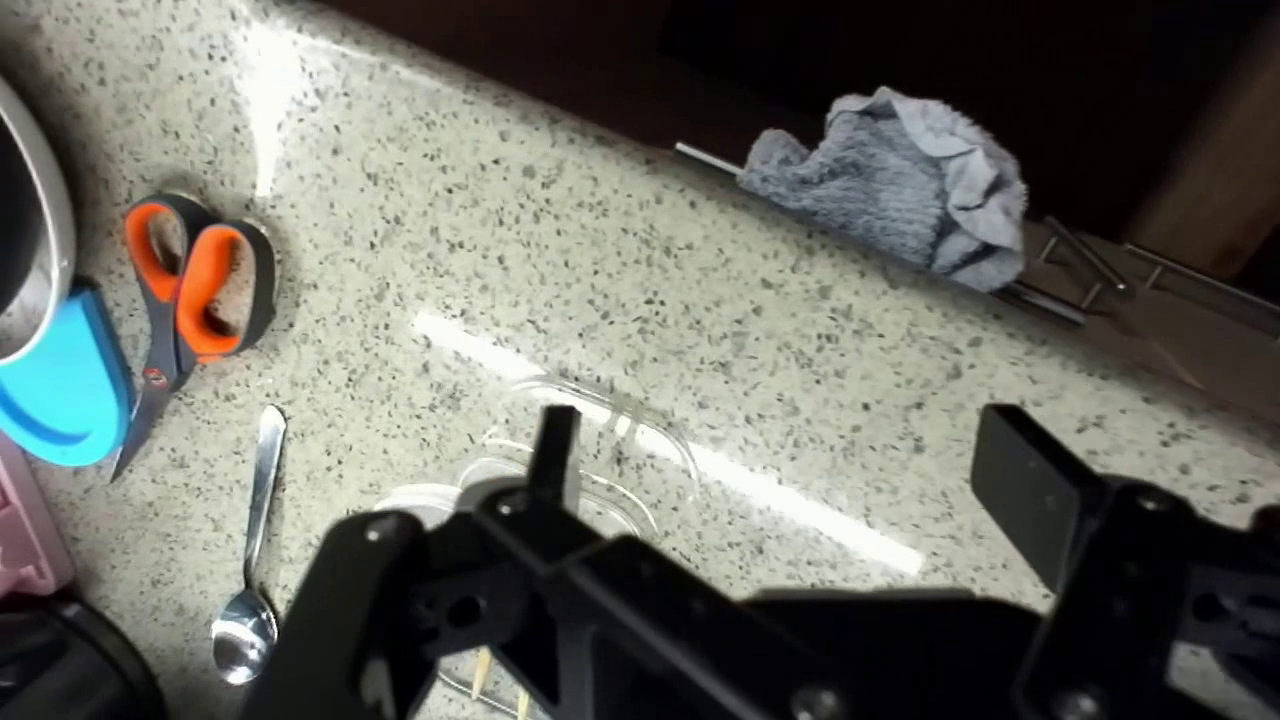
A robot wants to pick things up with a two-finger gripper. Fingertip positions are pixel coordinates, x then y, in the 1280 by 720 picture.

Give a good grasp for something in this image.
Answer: [[209, 609], [283, 650]]

